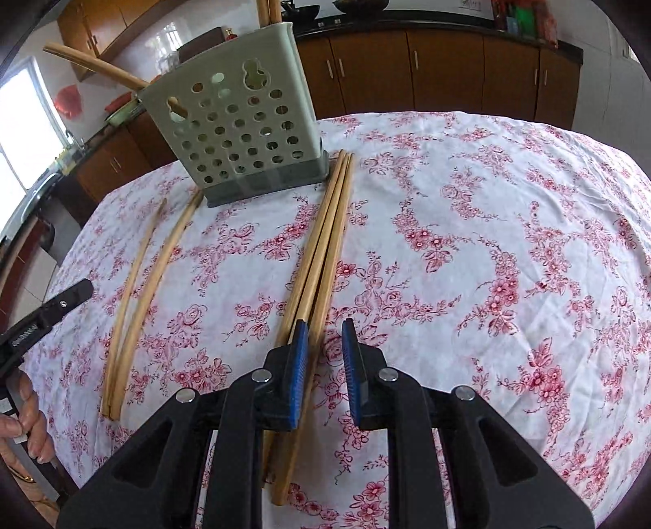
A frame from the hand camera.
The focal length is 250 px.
| farther from viewpoint the spot at x=334, y=294 vs the spot at x=394, y=53 | the spot at x=394, y=53 |
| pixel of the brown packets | no brown packets in this image |
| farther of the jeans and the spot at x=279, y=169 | jeans not visible |
| camera range to the spot at x=146, y=356 | 149 mm |
